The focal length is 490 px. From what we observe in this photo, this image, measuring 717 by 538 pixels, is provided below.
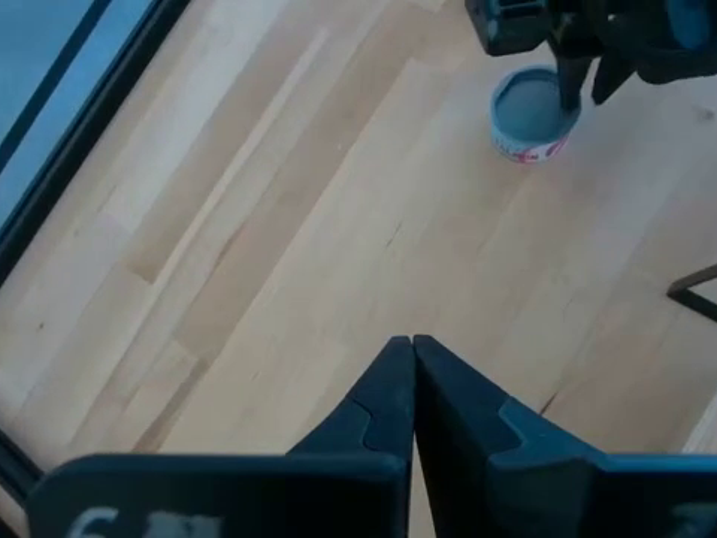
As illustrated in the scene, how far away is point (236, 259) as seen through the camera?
1.398ft

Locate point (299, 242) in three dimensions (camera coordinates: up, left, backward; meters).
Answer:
(0.022, 0.051, -0.415)

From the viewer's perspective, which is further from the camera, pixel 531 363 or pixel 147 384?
pixel 147 384

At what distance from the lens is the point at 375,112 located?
0.423 m

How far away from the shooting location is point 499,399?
73 mm

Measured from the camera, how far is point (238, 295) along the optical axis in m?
0.419

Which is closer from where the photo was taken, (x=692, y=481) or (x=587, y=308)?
(x=692, y=481)

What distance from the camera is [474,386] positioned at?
3.09 inches

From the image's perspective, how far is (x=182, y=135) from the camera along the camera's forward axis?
1.526ft

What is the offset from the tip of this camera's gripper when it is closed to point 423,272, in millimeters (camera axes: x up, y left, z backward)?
(17, -41, -277)

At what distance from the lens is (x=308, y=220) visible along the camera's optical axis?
1.370 feet

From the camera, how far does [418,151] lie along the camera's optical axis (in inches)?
16.00

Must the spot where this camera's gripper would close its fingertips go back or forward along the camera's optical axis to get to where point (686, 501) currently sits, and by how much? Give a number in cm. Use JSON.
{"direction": "back", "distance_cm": 7.4}

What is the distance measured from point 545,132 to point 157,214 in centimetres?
34.5

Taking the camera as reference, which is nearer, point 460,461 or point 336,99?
point 460,461

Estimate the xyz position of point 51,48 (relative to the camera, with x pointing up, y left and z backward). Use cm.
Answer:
(80.0, 111.5, -174.9)

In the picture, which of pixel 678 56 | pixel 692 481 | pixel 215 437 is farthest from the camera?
pixel 215 437

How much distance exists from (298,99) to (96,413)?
0.336m

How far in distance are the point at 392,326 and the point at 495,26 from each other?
220mm

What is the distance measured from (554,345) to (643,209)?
12.1 cm

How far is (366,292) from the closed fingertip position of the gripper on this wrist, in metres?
0.284

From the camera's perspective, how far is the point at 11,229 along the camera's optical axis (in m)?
0.474

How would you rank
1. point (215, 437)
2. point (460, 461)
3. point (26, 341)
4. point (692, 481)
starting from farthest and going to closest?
1. point (26, 341)
2. point (215, 437)
3. point (460, 461)
4. point (692, 481)

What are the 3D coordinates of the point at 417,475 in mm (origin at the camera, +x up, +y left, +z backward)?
(-153, -44, -356)

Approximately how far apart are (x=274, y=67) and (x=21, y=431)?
0.411 metres

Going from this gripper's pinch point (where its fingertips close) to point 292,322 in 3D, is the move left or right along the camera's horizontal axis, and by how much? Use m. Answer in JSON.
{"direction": "left", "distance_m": 0.066}

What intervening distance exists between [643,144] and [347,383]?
29.3cm
